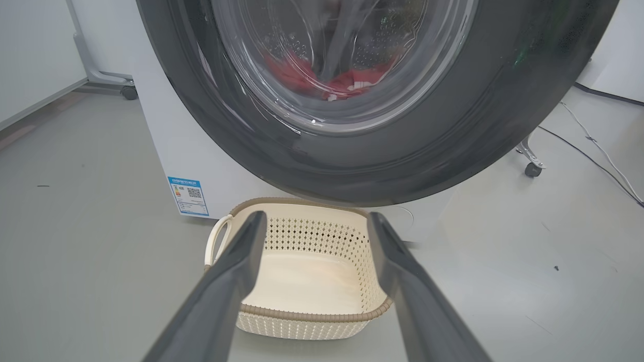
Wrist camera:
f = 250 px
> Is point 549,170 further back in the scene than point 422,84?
yes
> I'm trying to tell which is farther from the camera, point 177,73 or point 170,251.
point 170,251
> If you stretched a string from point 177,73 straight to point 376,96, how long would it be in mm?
270
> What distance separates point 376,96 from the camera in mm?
374
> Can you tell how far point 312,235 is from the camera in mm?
514
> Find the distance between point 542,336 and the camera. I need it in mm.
476
